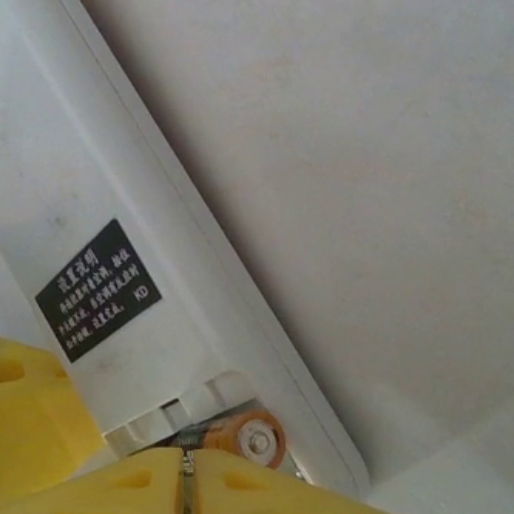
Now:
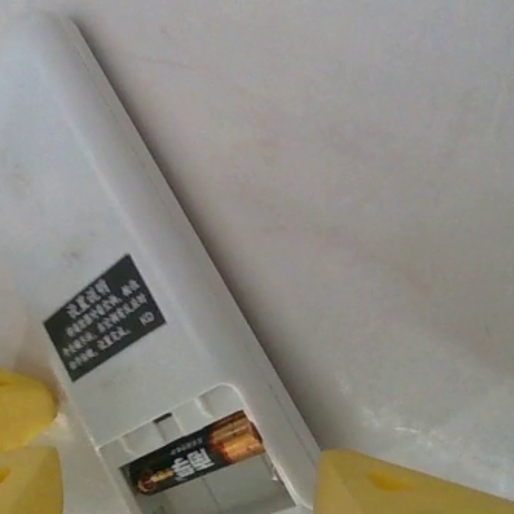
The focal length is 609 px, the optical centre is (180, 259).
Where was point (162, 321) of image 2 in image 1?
[158, 296]
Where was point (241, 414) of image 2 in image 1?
[255, 402]
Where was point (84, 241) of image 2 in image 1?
[68, 201]
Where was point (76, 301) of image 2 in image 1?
[66, 274]
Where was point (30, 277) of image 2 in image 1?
[20, 249]
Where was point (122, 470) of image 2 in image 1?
hidden
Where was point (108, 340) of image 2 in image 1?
[103, 317]
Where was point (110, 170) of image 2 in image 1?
[87, 112]
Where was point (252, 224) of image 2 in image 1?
[262, 165]
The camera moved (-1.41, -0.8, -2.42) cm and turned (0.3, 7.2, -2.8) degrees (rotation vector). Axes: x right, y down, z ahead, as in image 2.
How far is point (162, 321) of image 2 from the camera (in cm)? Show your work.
Match in image 1: (158, 296)
Lens distortion: small
With the camera's turn undone = (158, 296) rotated by (-0.3, -7.2, 2.8) degrees = (79, 297)
Shift in x = 79 - 162 = -83 px
Pixels from centre = 79 - 180 = -101 px
Depth = (focal length * move right - pixels from centre * move ahead) / shift = (609 * (-1.41) - (-101) * (-2.42)) / (-83) = (-858.69 - 244.42) / (-83) = -1103.11 / (-83) = 13.3 cm
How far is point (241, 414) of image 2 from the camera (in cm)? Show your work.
Match in image 1: (255, 402)
Lens distortion: small
With the camera's turn undone = (255, 402) rotated by (-0.3, -7.2, 2.8) degrees = (171, 406)
Shift in x = 171 - 241 = -70 px
Pixels from centre = 171 - 180 = -9 px
Depth = (focal length * move right - pixels from centre * move ahead) / shift = (609 * (-1.41) - (-9) * (-2.42)) / (-70) = (-858.69 - 21.78) / (-70) = -880.47 / (-70) = 12.6 cm
